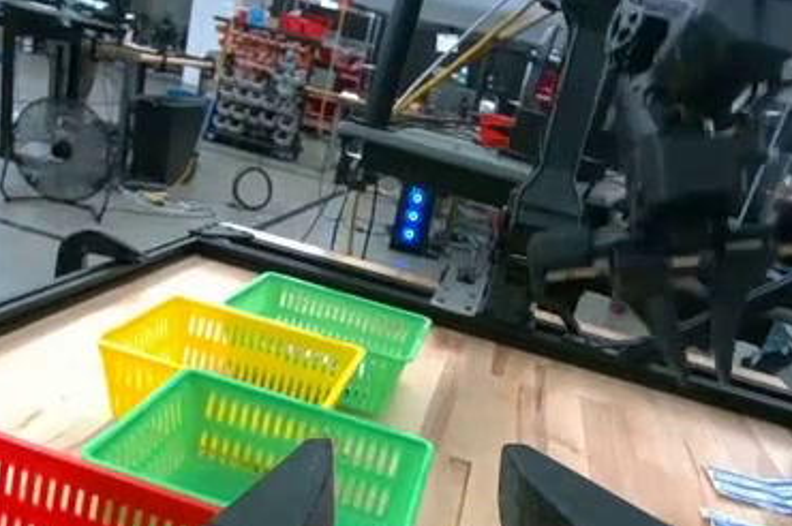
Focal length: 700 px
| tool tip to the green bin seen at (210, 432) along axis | 0.287m. |
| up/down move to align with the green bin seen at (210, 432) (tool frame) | 0.138m down. |
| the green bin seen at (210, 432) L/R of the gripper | Left. |
